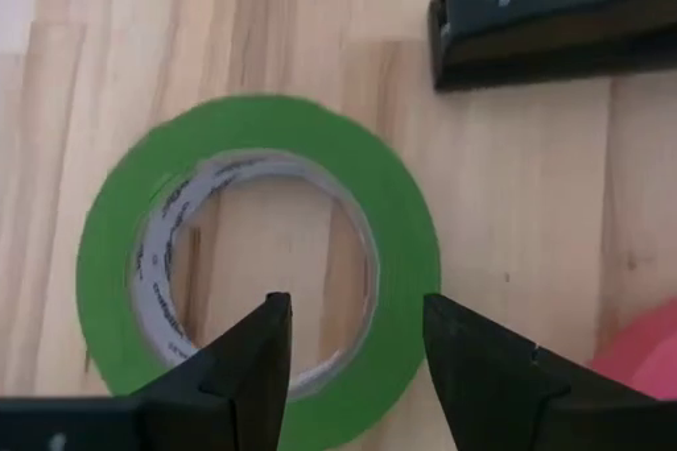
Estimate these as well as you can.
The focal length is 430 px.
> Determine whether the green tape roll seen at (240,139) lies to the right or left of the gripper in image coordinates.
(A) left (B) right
(A) left
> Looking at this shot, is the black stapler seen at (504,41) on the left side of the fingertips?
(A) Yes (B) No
(B) No
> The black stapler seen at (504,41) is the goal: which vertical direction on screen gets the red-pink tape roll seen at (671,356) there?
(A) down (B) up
(B) up
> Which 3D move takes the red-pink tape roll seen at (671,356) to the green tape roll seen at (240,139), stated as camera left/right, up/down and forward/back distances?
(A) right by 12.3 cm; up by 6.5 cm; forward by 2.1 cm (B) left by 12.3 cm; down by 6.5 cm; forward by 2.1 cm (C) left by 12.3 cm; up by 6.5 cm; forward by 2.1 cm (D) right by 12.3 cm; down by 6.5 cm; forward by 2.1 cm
(C) left by 12.3 cm; up by 6.5 cm; forward by 2.1 cm
